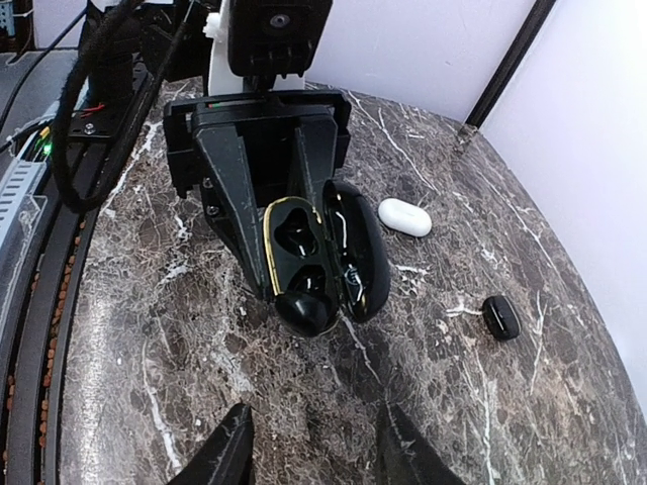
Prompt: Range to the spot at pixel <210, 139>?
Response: About 14.4 centimetres.

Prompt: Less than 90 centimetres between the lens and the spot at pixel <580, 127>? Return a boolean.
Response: True

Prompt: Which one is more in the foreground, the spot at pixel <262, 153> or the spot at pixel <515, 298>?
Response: The spot at pixel <262, 153>.

